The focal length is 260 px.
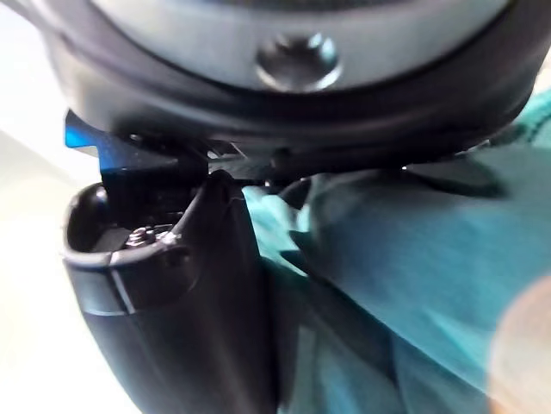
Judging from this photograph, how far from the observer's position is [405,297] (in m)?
0.071

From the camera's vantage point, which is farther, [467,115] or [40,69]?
[40,69]

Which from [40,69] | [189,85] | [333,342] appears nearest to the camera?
[189,85]

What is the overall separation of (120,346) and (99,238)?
0.026 m

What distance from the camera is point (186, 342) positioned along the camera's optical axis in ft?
0.199

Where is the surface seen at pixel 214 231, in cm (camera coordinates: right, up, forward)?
(-1.6, -0.5, 6.3)

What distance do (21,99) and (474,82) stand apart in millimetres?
261

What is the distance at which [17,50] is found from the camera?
166mm

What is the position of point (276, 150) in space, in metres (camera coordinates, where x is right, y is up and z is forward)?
(-0.001, 0.016, 0.068)

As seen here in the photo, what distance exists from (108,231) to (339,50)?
0.213ft

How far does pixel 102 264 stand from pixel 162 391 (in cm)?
3.6

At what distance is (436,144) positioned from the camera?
0.242 feet

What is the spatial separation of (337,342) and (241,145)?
6.1 cm

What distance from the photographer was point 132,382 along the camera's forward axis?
0.207 feet

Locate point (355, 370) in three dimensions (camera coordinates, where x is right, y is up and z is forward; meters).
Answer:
(0.020, -0.044, 0.072)

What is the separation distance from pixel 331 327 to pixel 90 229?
0.069 metres

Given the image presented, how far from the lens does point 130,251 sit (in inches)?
2.07

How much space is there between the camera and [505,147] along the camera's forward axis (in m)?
0.079

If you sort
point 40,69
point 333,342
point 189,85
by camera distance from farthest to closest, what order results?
point 40,69
point 333,342
point 189,85

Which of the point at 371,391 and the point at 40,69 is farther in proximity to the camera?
the point at 40,69

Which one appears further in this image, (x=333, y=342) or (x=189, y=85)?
(x=333, y=342)

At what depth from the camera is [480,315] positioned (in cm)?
6.3

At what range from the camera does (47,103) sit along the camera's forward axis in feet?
0.591
